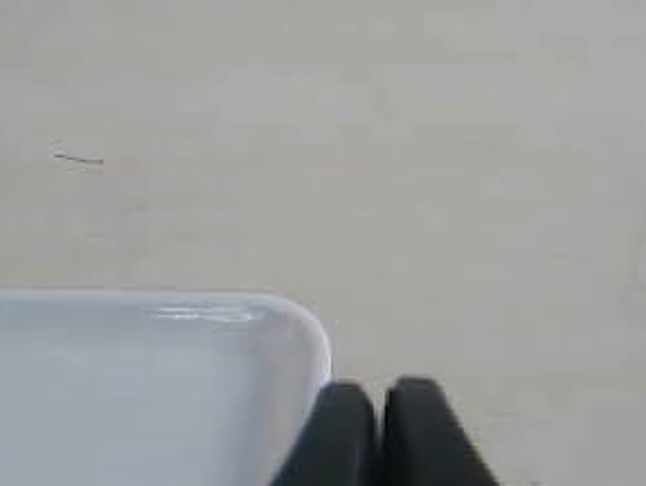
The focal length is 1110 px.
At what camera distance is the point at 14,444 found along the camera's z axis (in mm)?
359

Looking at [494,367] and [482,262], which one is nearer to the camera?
[494,367]

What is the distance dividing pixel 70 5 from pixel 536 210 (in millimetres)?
295

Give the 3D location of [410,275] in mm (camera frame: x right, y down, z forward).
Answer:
(32, 12, 409)

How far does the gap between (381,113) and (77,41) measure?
0.170m

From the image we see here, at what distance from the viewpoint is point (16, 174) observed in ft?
1.555

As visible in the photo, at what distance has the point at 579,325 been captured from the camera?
38.5 centimetres

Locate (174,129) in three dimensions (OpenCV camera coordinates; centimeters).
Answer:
(-6.6, -5.1, 49.6)

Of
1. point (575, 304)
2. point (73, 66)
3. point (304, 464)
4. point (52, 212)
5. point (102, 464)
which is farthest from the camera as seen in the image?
point (73, 66)

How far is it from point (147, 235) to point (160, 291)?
0.035 metres

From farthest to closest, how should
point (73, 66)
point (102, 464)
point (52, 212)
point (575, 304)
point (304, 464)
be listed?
point (73, 66), point (52, 212), point (575, 304), point (102, 464), point (304, 464)

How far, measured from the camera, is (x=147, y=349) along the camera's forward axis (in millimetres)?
388

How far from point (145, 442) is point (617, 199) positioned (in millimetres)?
207

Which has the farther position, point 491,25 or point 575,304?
point 491,25

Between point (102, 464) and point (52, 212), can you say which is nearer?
point (102, 464)

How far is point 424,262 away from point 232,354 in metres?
0.082

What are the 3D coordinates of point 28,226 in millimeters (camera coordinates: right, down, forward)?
(-116, -7, 446)

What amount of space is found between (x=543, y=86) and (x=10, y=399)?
274 mm

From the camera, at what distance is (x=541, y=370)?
0.369 metres

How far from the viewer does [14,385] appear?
379 millimetres

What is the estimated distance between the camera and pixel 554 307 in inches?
15.44

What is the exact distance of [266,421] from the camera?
0.359 metres

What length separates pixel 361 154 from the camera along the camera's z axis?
1.552 feet
